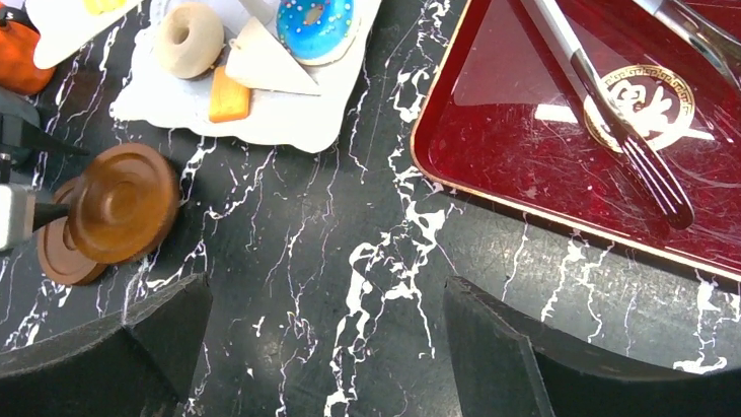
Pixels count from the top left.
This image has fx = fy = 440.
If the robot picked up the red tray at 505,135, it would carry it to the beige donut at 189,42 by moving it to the left in the frame.
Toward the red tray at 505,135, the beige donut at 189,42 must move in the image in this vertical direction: down.
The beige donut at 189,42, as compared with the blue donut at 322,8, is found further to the left in the image.
